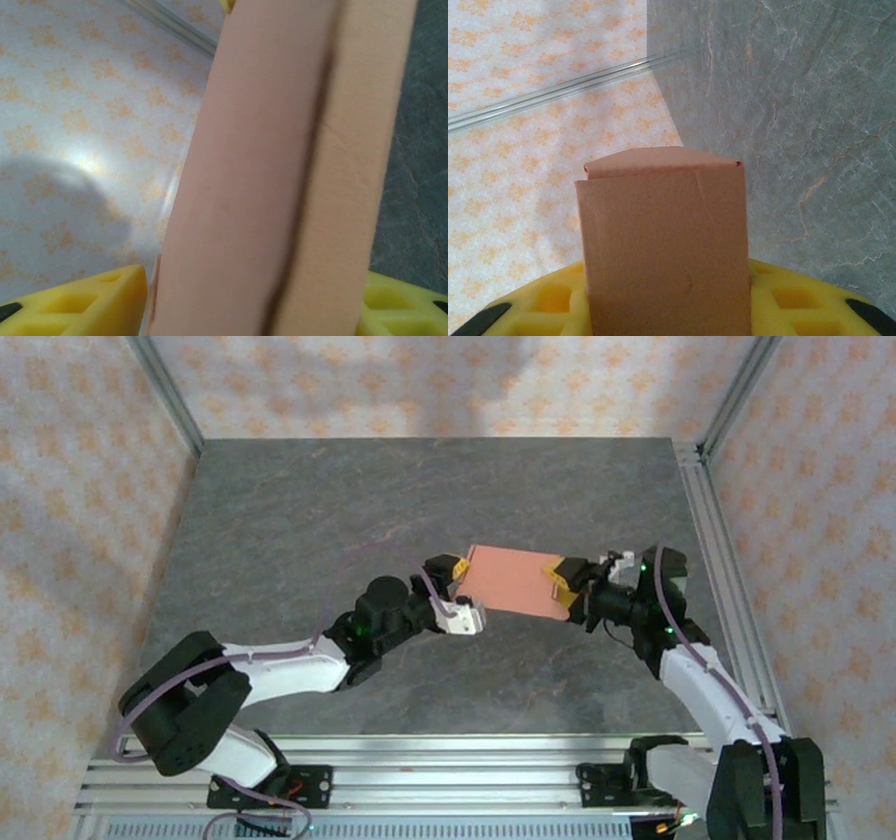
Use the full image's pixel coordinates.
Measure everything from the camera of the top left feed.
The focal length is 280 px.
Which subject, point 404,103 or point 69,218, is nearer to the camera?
point 404,103

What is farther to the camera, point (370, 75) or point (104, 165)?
point (104, 165)

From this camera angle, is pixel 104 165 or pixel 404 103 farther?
pixel 104 165

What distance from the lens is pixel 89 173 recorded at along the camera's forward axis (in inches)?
21.24

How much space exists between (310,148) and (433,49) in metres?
0.29

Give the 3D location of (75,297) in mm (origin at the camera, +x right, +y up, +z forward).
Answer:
(-37, -33, 69)

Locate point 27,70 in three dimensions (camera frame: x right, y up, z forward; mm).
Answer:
(-373, 190, 527)

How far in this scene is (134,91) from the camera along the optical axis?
0.63 m

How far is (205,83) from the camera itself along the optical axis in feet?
2.42

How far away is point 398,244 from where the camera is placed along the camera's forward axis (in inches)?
8.38

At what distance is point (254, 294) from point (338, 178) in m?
0.03

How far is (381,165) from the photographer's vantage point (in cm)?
4.9

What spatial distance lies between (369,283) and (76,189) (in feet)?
1.80

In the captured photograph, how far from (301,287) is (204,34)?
0.76 metres

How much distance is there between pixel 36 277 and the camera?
0.46 meters

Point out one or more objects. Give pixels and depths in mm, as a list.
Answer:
- card [266, 175]: 58 mm

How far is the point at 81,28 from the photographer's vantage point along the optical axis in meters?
0.60

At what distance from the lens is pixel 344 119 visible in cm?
5.1
